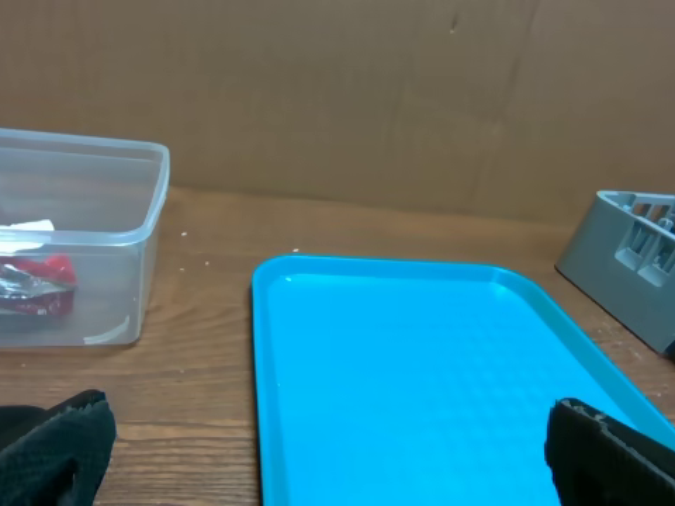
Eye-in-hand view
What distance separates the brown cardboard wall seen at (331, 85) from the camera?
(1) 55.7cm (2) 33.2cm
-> 1
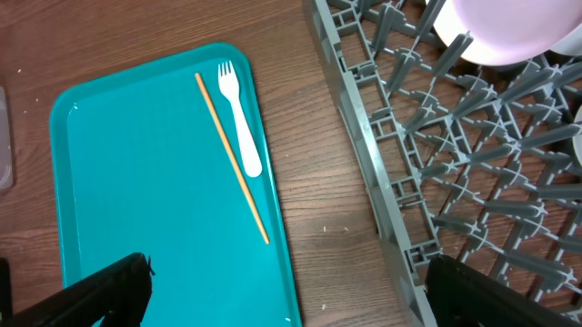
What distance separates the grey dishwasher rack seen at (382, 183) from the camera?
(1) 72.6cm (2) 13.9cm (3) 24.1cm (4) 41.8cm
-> 3
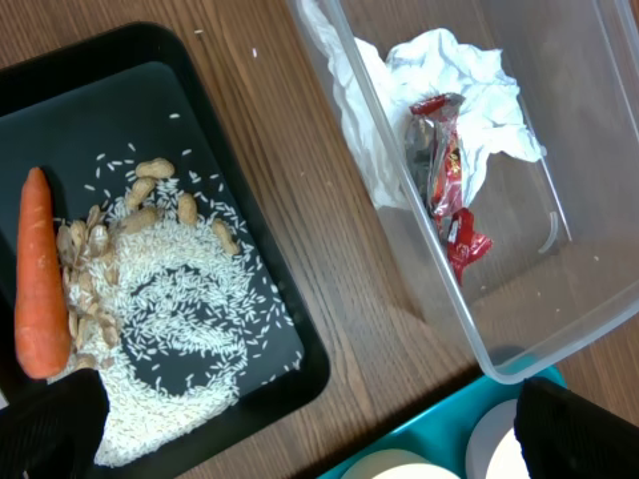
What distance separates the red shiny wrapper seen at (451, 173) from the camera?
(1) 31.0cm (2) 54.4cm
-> 1
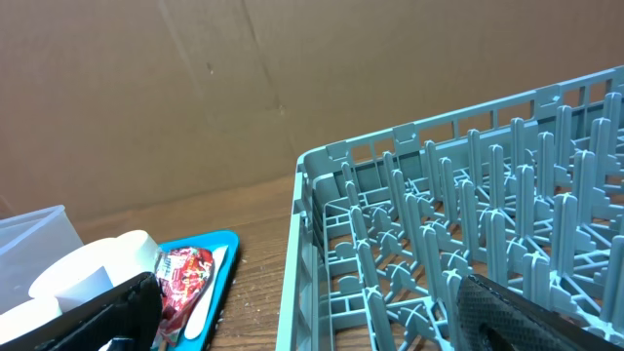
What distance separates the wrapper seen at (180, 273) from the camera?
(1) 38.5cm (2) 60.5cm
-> 1
